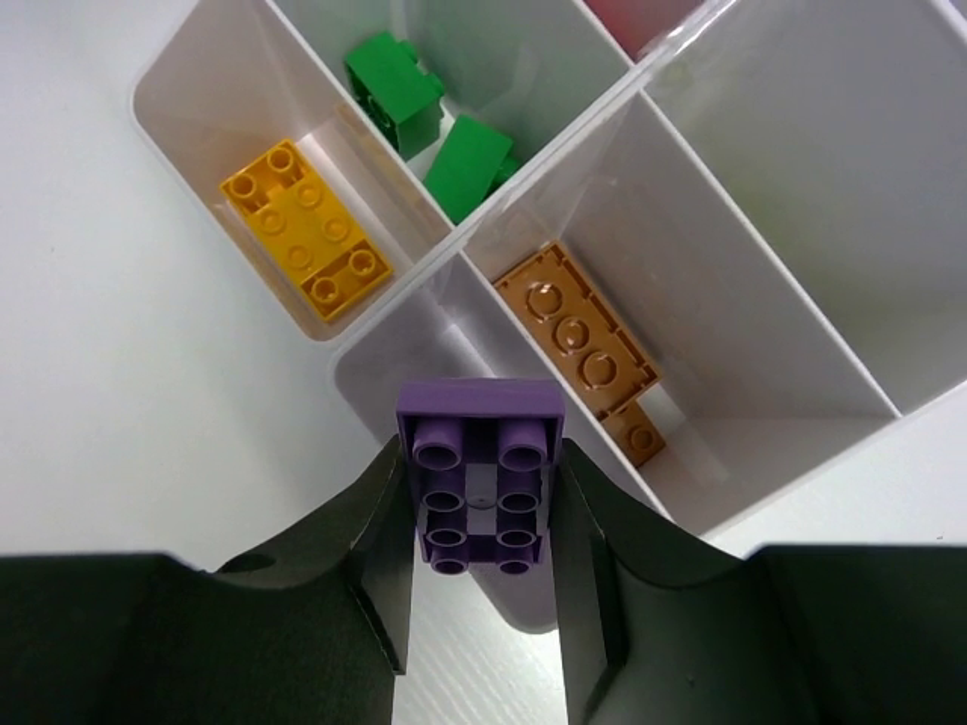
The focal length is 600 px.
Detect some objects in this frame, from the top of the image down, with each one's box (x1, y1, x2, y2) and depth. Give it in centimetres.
1. white compartment tray: [134, 0, 899, 535], 16.8 cm
2. green toy brick: [344, 32, 444, 160], 20.9 cm
3. green toy brick: [425, 116, 520, 224], 18.5 cm
4. yellow toy brick: [221, 139, 393, 322], 21.0 cm
5. brown toy brick: [494, 242, 659, 418], 22.2 cm
6. brown toy brick: [601, 402, 665, 468], 22.2 cm

